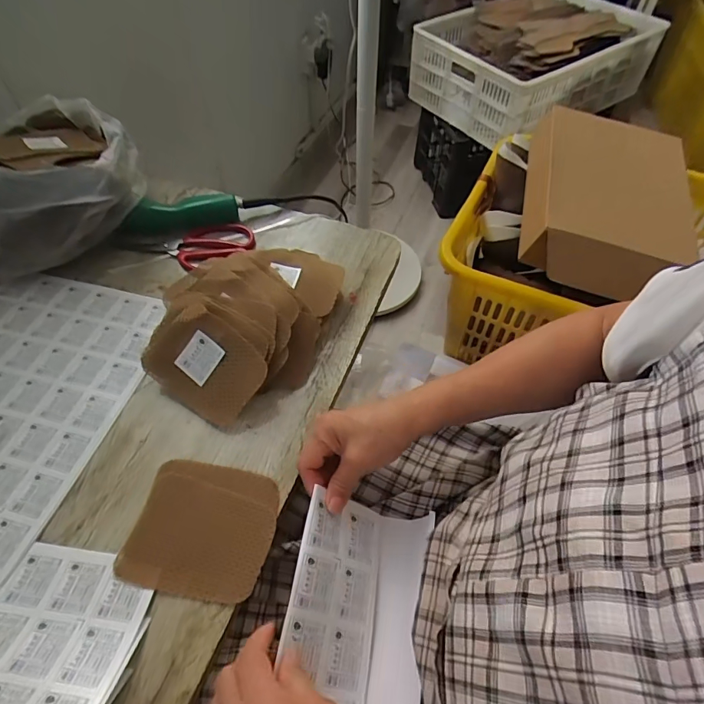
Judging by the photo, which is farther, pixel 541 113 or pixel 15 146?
pixel 541 113

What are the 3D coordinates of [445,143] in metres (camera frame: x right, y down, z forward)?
(0.310, -0.692, 1.491)

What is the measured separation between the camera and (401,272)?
1.36 m

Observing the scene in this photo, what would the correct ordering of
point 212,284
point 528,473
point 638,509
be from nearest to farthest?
point 638,509 → point 528,473 → point 212,284

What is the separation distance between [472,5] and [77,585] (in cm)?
171.7

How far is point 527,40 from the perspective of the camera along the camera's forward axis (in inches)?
47.95

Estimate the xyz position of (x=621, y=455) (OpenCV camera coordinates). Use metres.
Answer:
(0.133, 0.051, 0.221)

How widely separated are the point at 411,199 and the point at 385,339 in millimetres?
671

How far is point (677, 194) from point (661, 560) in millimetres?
1162

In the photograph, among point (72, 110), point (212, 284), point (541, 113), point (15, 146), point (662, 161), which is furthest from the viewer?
point (541, 113)

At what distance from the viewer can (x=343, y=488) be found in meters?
0.39

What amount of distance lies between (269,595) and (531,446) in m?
0.28

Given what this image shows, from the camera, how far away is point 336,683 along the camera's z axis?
13.41 inches

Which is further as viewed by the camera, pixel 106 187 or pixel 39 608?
pixel 106 187

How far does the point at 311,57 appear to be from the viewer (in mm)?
1525

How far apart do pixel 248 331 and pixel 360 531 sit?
8.96 inches

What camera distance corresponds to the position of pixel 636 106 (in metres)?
1.83

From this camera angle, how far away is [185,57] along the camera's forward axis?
54.41 inches

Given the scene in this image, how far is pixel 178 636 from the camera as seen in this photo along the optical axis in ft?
1.18

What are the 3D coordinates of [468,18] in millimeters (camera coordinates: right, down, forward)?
(359, -1025, 1378)

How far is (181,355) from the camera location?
48.2 centimetres

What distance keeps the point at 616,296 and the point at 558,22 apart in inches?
39.22
